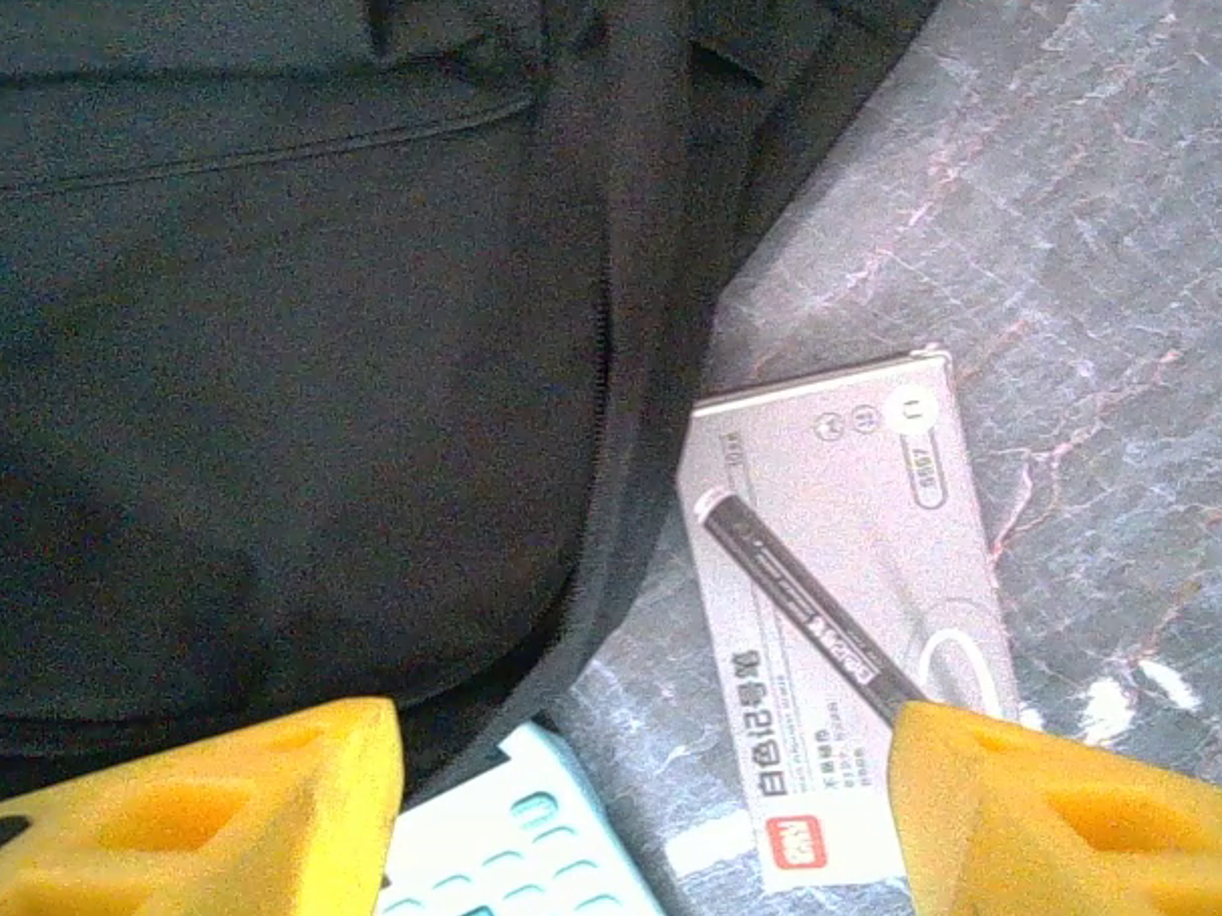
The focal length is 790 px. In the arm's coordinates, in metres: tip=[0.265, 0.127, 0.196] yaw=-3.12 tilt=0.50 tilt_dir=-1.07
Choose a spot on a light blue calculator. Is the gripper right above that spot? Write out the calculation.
Light blue calculator: pixel (506, 852)
Spot straight below the gripper: (762, 553)
Gap right in the picture ≈ -0.088 m
Gap up in the picture ≈ -0.108 m
Picture right, in the arm's axes = (cos(yaw), sin(yaw)) = (cos(-3.12), sin(-3.12)) = (-1.000, -0.022)
Picture up, in the arm's axes = (-sin(yaw), cos(yaw)) = (0.022, -1.000)
Move = gap right × picture right + gap up × picture up = -0.088 × (-1.000, -0.022) + (-0.108) × (0.022, -1.000) = (0.086, 0.110) m
Target = tip + move = (0.265, 0.127) + (0.086, 0.110) = (0.351, 0.237) m
Length of the move = √(0.086² + 0.110²) = 0.140 m
Lined up (within 0.02 m)? 0.140 ≥ 0.02, so no
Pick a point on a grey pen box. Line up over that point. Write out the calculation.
Grey pen box: pixel (878, 540)
Spot straight below the gripper: (762, 553)
Gap right in the picture ≈ 0.033 m
Gap up in the picture ≈ 0.005 m
Picture right, in the arm's axes = (cos(yaw), sin(yaw)) = (cos(-3.12), sin(-3.12)) = (-1.000, -0.022)
Picture up, in the arm's axes = (-sin(yaw), cos(yaw)) = (0.022, -1.000)
Move = gap right × picture right + gap up × picture up = 0.033 × (-1.000, -0.022) + 0.005 × (0.022, -1.000) = (-0.033, -0.006) m
Target = tip + move = (0.265, 0.127) + (-0.033, -0.006) = (0.232, 0.121) m
Length of the move = √((-0.033)² + (-0.006)²) = 0.034 m
Lined up before the move (within 0.02 m)? 0.034 ≥ 0.02, so no
